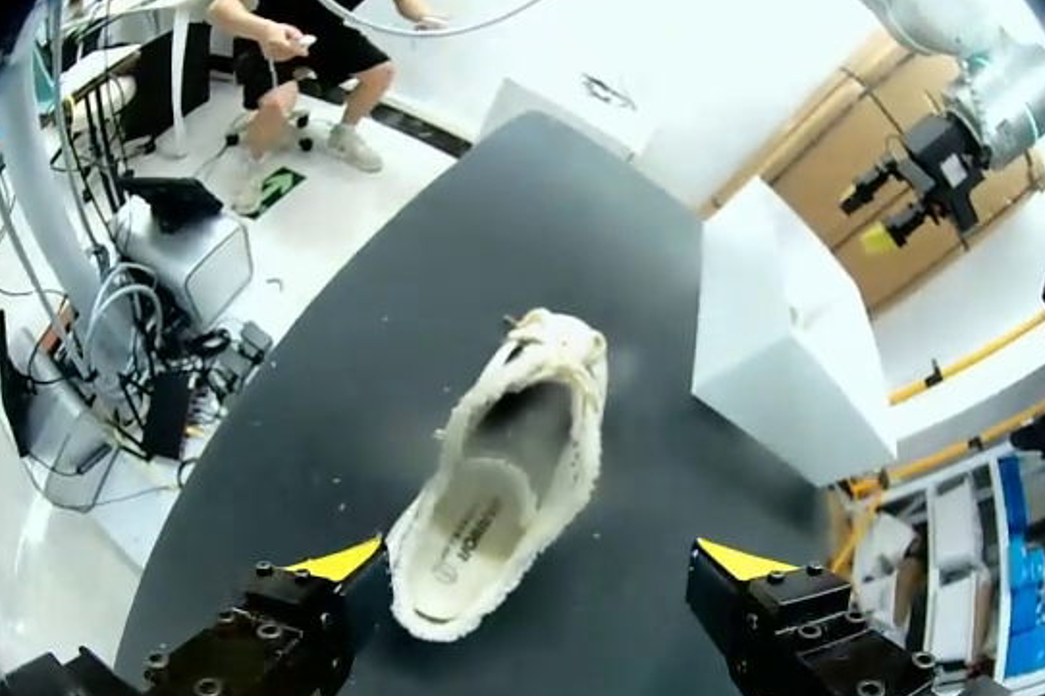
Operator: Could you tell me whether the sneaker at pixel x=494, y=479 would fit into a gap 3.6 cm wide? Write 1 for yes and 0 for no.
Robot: 0
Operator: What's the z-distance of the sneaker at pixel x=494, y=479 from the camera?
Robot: about 26.5 cm
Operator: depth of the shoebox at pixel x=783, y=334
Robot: about 32.8 cm
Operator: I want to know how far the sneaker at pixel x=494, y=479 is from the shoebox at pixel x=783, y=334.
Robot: about 28.8 cm
